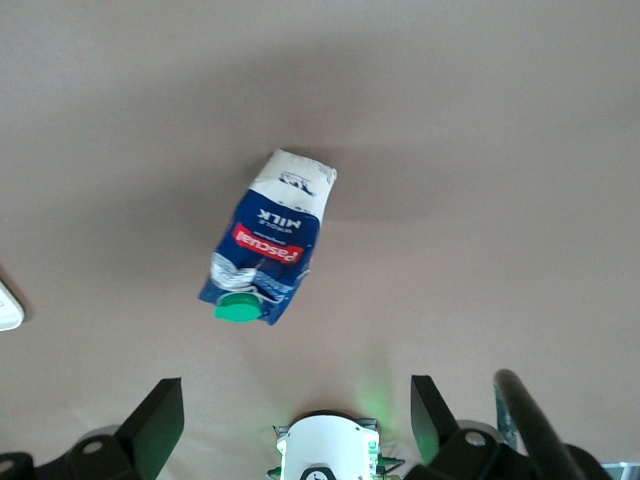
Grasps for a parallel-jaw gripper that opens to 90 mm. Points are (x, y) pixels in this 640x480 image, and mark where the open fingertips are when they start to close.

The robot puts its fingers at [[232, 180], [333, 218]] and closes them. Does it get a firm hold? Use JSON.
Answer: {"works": false, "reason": "misses"}

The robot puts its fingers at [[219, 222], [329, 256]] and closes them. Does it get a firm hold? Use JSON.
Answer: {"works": false, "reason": "slips"}

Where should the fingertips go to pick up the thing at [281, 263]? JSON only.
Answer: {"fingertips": [[204, 251], [313, 281]]}

